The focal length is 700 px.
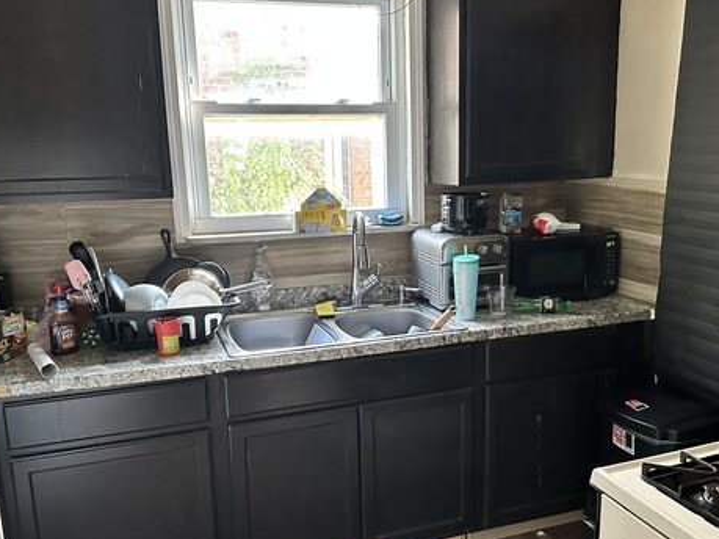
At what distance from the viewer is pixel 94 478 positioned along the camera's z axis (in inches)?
83.8

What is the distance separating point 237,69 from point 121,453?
4.73ft

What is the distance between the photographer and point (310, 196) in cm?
275

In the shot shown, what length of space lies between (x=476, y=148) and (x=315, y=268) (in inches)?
31.1

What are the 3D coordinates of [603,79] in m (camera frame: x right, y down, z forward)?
(0.95, -0.74, 2.74)

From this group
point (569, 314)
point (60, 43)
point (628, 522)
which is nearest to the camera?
point (628, 522)

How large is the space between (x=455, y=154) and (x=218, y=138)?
90cm

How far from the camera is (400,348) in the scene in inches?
91.7

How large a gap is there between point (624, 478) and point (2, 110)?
1994 millimetres

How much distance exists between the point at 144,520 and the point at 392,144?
168cm

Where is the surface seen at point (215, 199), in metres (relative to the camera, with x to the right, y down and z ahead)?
(-0.55, -0.27, 2.74)

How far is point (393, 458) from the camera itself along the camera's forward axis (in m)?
2.43

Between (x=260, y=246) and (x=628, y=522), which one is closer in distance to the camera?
(x=628, y=522)

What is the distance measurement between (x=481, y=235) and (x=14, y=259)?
5.48ft

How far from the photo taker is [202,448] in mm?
2212

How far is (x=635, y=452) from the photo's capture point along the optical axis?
229 centimetres

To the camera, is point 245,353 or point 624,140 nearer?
point 245,353

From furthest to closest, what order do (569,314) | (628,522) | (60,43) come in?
(569,314) → (60,43) → (628,522)

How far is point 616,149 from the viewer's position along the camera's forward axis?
9.14 ft

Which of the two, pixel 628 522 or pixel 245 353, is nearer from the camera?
pixel 628 522

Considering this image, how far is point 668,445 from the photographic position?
2160mm

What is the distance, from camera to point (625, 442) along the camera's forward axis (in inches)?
91.2

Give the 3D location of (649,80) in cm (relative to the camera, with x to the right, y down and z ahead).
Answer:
(107, -70, 259)
